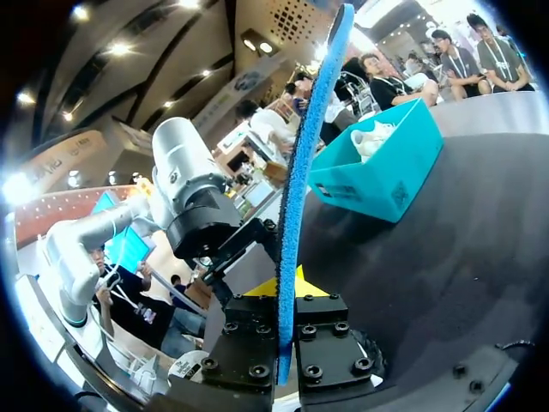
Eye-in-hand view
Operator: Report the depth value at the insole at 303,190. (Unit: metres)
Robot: 0.063 metres
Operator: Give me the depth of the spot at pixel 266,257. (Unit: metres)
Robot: 0.644 metres
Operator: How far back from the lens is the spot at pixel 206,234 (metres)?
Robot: 0.173 metres
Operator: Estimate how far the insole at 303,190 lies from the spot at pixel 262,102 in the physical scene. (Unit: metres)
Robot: 6.959 metres
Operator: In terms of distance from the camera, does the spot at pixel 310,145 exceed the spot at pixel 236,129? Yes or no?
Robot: no
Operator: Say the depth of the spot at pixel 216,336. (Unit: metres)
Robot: 0.429 metres
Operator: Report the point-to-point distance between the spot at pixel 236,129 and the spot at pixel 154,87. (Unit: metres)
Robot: 3.599 metres
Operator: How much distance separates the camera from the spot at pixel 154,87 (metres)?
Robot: 3.605 metres
